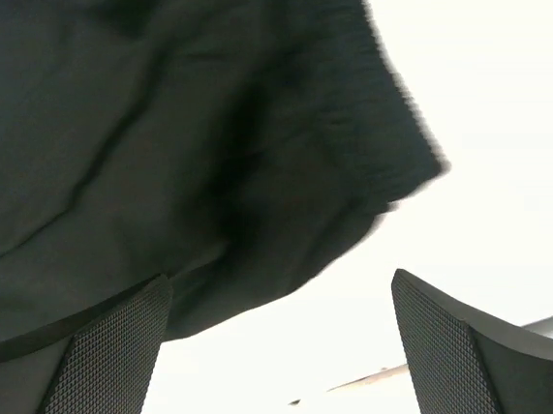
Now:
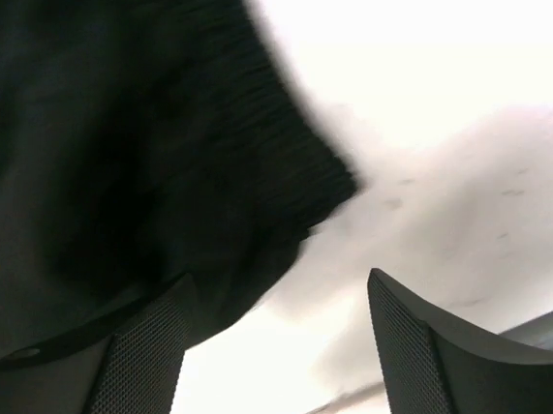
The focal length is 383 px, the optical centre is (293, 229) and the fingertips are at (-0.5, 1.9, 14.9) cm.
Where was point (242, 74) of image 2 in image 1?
[352, 55]
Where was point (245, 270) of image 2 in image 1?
[329, 234]
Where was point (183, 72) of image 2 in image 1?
[309, 44]
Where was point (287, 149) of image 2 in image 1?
[384, 128]
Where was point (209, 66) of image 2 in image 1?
[330, 42]
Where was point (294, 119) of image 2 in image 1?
[396, 100]
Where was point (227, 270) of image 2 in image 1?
[309, 234]
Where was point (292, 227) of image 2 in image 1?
[379, 199]
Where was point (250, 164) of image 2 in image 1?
[350, 138]
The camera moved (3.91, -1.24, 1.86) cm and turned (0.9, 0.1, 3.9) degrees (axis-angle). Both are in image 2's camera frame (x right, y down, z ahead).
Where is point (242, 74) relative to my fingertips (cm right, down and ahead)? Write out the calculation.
Same point in image 1: (352, 55)
Lens distortion: small
Corrected for the turn = (352, 55) rotated by (-0.9, -0.1, -3.9) degrees = (339, 59)
Parallax in x = 339 − 242 = 97 px
Pixels from centre = 339 − 293 = 46 px
Depth = (focal length × move right − pixels from centre × move ahead) / parallax = (383 × 3.91 − 46 × 1.86) / 97 = (1497.53 − 85.56) / 97 = 1411.97 / 97 = 14.6 cm
Right of the camera = (x − centre x) × depth / focal length = (242 − 293) × 14.6 / 383 = -1.9 cm
Down from the camera = (y − centre y) × depth / focal length = (74 − 229) × 14.6 / 383 = -5.9 cm
Offset = (right, down, depth) − fingertips = (-1.9, -5.9, 14.6) − (-0.5, 1.9, 14.9) = (-1.4, -7.8, -0.3) cm
Between the fingers? no
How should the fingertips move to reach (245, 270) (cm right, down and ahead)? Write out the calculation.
Same point in image 1: (329, 234)
Lens distortion: small
Corrected for the turn = (329, 234) rotated by (-0.9, -0.1, -3.9) degrees = (329, 238)
Parallax in x = 329 − 245 = 84 px
Pixels from centre = 329 − 293 = 36 px
Depth = (focal length × move right − pixels from centre × move ahead) / parallax = (383 × 3.91 − 36 × 1.86) / 84 = (1497.53 − 66.96) / 84 = 1430.57 / 84 = 17.0 cm
Right of the camera = (x − centre x) × depth / focal length = (245 − 293) × 17.0 / 383 = -2.1 cm
Down from the camera = (y − centre y) × depth / focal length = (270 − 229) × 17.0 / 383 = 1.8 cm
Offset = (right, down, depth) − fingertips = (-2.1, 1.8, 17.0) − (-0.5, 1.9, 14.9) = (-1.6, -0.1, 2.1) cm
Between the fingers? maybe
